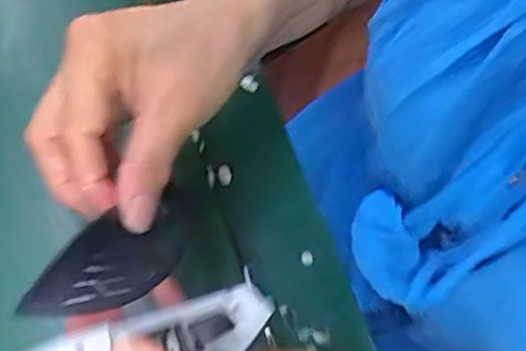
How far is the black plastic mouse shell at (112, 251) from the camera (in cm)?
25.4
